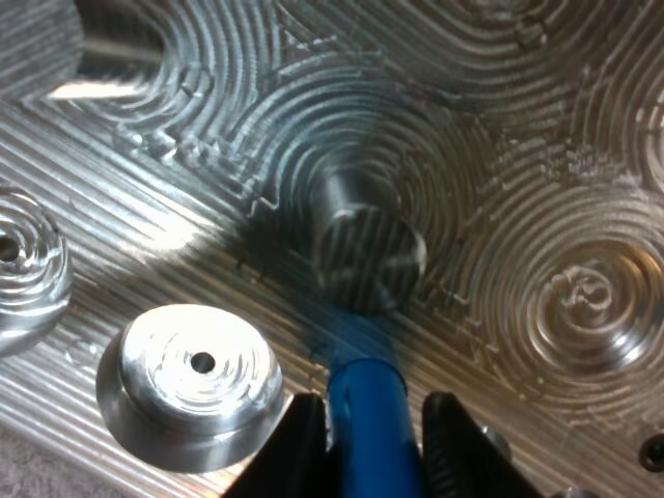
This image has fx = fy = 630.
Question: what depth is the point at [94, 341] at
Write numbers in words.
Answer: fourteen centimetres

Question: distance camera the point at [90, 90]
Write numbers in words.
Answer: twelve centimetres

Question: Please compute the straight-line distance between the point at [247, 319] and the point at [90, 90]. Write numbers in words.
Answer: six centimetres

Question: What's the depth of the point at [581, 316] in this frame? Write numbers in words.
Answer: fourteen centimetres

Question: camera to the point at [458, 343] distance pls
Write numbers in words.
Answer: fourteen centimetres

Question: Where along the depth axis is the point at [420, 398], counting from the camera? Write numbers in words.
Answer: fifteen centimetres

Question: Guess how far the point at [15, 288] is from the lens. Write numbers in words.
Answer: fourteen centimetres

